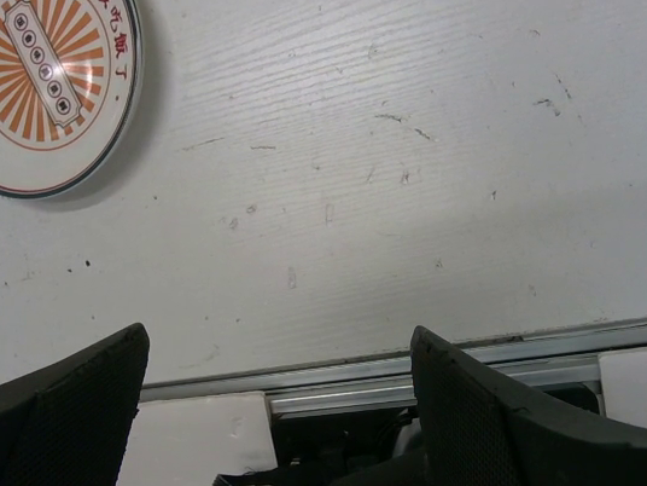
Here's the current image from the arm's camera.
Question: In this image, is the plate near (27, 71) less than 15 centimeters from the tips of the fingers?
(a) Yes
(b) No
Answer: (b)

